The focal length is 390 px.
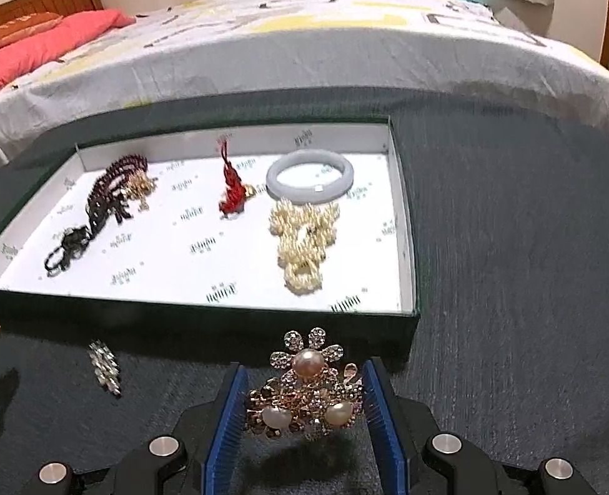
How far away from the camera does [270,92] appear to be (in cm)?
52.3

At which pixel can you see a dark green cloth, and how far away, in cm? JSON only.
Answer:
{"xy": [581, 297], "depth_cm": 19.5}

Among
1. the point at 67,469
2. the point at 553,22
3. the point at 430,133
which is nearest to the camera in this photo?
the point at 67,469

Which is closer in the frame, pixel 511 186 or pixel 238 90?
pixel 511 186

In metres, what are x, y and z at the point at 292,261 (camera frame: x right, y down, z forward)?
(-0.007, 0.008, 0.229)

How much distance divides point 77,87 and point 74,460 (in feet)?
2.364

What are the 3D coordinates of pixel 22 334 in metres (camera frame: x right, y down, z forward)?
(-0.198, 0.056, 0.210)

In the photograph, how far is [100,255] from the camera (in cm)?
26.0

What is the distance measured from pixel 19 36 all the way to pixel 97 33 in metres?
0.354

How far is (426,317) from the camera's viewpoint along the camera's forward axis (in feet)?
0.648

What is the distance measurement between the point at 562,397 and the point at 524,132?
0.355 m

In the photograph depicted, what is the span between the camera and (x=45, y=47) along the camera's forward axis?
104.6cm

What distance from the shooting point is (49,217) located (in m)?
0.315

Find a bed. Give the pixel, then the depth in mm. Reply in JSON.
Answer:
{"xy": [300, 40], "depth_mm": 508}

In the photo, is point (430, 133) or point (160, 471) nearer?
point (160, 471)

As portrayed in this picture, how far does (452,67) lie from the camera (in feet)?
1.547

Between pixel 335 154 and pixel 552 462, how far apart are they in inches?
11.10

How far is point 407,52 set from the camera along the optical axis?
47.8 centimetres

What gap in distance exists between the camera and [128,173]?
1.060ft
